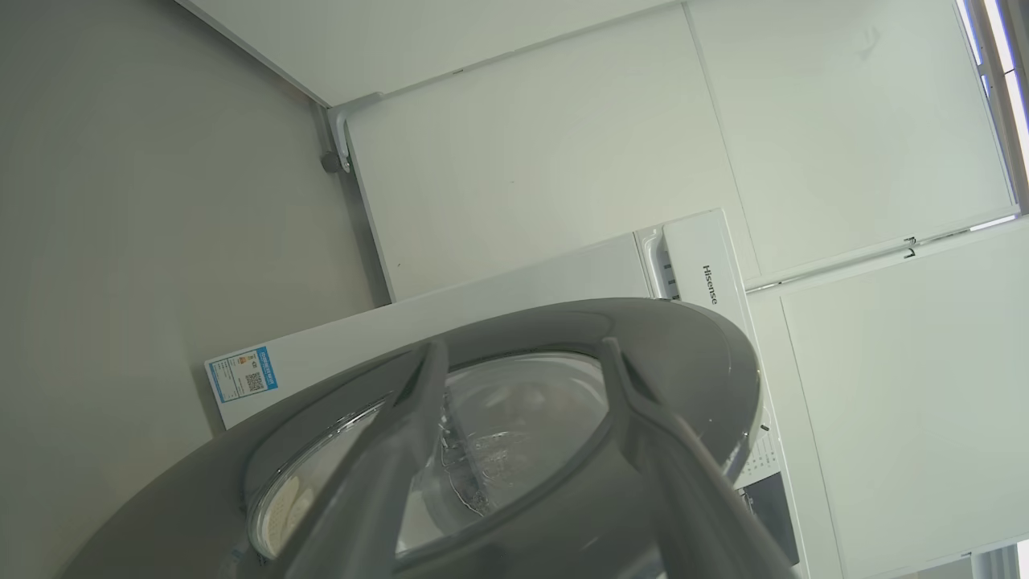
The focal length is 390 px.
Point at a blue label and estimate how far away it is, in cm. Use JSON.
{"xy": [242, 373], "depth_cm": 51.3}
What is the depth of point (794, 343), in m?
0.925
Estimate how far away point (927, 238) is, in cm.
87.6
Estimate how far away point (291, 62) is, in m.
0.781
